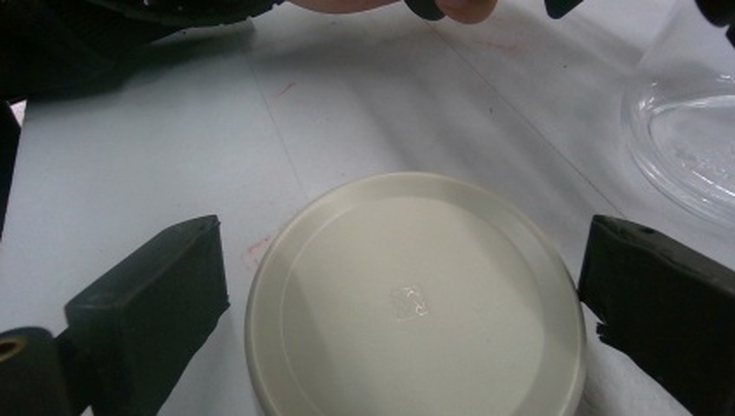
Report the depth value at the spot at <519, 158>. I need it in inches. Return JSON.
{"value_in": 5.5}

How far back from the lens is the cream lid at <416, 304>, in inches? Return JSON.
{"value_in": 3.6}

Which one is deeper in the image, the spot at <311, 276> or the spot at <319, 127>? Return JSON.
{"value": "spot at <319, 127>"}

